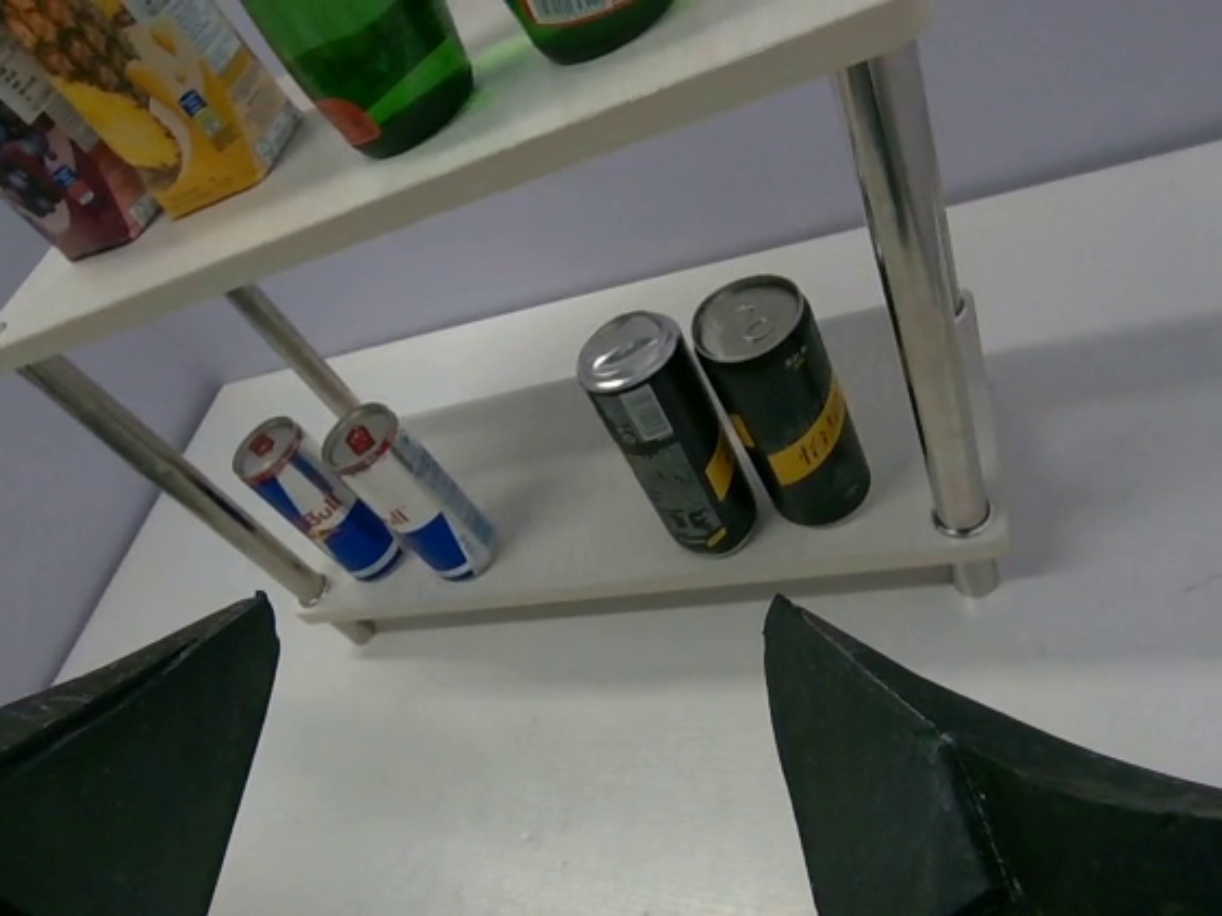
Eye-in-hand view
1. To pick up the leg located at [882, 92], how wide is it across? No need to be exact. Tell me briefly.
Just about 3 centimetres.
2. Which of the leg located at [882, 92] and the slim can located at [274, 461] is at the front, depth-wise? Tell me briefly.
I'd say the leg.
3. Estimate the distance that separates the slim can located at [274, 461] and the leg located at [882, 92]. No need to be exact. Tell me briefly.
Approximately 41 centimetres.
